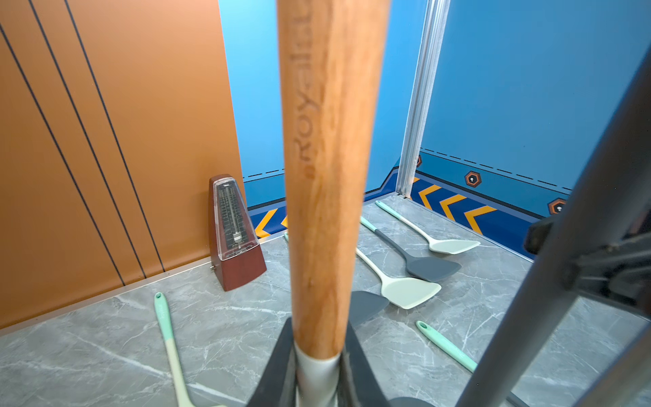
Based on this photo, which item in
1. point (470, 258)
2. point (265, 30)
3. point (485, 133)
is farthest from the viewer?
point (485, 133)

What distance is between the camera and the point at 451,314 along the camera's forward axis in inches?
15.86

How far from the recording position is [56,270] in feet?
1.343

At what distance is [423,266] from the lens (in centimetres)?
47.5

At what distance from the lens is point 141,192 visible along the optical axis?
437mm

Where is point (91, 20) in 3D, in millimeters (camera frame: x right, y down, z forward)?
(-326, -242, 325)

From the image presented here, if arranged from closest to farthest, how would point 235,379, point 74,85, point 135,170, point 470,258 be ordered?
point 235,379, point 74,85, point 135,170, point 470,258

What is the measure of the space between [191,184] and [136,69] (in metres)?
0.205

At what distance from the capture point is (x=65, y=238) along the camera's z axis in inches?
15.75

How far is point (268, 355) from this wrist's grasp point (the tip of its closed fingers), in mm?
311

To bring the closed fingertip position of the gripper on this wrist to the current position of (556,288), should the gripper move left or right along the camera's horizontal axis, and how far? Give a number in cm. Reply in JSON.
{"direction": "right", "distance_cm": 10.4}

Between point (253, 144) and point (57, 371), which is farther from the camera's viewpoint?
point (253, 144)

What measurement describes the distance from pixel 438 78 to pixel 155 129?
758mm

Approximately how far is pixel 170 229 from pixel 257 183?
0.681 ft

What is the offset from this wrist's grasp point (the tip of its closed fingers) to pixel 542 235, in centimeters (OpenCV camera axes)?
(10.6, -3.5, 1.2)

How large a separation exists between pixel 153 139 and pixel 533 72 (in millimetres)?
812

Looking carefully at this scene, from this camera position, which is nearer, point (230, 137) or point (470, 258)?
point (230, 137)

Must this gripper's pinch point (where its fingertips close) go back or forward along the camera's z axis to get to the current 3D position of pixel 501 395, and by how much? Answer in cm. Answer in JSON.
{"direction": "forward", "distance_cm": 4.1}

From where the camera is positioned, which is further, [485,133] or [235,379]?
[485,133]

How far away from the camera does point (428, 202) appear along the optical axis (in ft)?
2.677

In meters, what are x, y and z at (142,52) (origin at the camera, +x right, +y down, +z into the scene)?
(-0.284, -0.223, 0.367)

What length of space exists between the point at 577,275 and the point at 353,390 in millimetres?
101

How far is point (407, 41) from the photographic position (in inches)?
25.70

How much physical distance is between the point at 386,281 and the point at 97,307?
54.3cm

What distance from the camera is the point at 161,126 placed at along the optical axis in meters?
0.417

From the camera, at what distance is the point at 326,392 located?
0.078 metres

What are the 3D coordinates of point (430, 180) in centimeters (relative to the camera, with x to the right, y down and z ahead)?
(39.0, -6.4, 79.2)
